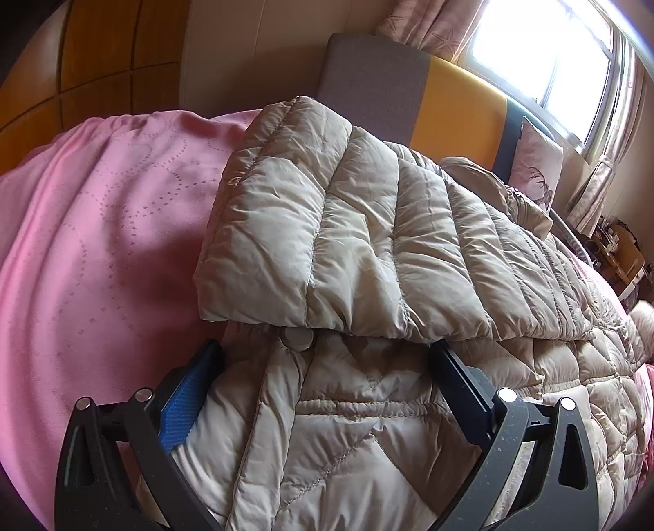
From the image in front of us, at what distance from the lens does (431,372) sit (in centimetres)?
10.1

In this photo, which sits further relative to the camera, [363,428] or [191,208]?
[191,208]

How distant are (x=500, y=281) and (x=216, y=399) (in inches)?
5.90

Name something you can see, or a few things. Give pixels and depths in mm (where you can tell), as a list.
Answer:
- beige puffer jacket (368, 253): 104 mm
- headboard (450, 94): 702 mm
- pink bedspread (94, 253)

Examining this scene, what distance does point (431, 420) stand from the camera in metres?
0.086

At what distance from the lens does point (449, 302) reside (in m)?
0.100

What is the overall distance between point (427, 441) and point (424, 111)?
993mm

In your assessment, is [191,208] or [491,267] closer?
[491,267]

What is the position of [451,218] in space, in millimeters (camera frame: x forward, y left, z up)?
(148, -80, 35)

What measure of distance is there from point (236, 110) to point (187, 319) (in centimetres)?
127.9

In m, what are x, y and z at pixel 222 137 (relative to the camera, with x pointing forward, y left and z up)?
(0.279, 0.139, 0.177)

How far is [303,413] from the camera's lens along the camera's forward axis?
0.273 ft

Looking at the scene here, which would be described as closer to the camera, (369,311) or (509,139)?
(369,311)

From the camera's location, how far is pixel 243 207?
0.302 feet

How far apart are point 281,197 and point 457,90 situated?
40.55 inches

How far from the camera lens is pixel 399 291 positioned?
10.3 centimetres

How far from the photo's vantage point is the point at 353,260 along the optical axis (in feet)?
0.324

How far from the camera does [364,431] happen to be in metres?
0.080
